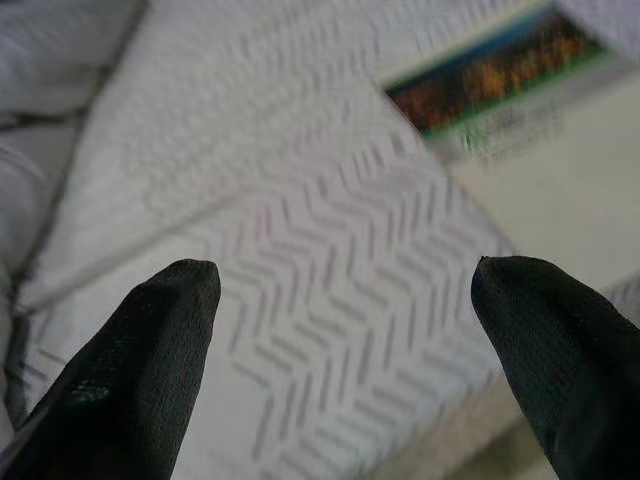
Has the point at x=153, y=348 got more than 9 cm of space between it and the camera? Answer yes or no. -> no
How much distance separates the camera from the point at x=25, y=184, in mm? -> 397
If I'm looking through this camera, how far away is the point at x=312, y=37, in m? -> 0.488
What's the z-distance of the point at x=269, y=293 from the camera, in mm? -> 321
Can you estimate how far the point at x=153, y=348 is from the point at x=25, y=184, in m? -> 0.433
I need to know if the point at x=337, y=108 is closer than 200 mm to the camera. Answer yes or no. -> no
